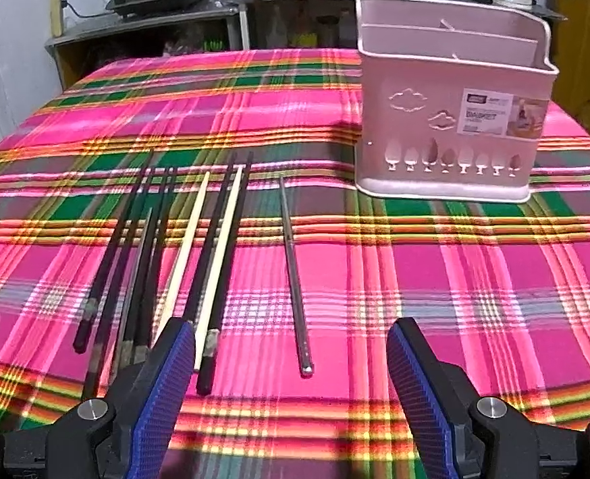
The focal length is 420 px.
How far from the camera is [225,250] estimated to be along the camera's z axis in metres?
0.27

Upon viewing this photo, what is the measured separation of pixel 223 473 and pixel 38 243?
0.24 meters

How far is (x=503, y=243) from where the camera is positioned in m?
0.26

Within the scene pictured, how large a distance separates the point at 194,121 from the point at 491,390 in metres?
0.38

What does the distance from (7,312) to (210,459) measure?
0.18 m

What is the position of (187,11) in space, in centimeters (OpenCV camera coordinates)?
(-34.9, -73.8, 117.5)

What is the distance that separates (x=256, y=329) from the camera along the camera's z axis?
0.734 ft

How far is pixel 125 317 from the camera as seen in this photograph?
9.05 inches

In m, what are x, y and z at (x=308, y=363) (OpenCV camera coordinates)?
(0.007, 0.062, 0.202)

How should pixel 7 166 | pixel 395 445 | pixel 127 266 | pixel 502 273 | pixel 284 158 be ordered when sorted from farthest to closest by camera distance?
pixel 7 166
pixel 284 158
pixel 127 266
pixel 502 273
pixel 395 445

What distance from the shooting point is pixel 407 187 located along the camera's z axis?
30.5cm

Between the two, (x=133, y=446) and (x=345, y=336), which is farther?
(x=345, y=336)

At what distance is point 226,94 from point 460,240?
34.6 cm

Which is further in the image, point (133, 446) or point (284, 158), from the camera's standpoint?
point (284, 158)

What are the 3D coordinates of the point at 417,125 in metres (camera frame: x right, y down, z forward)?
(0.086, -0.079, 0.275)

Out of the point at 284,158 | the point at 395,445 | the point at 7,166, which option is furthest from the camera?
the point at 7,166

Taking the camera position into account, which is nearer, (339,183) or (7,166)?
(339,183)

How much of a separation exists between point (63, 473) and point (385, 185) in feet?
0.94

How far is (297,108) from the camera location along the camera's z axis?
437mm

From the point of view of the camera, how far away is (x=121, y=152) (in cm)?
39.7

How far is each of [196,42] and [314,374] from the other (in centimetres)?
136.1

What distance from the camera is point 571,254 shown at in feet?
0.81

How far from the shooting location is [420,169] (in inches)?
11.70
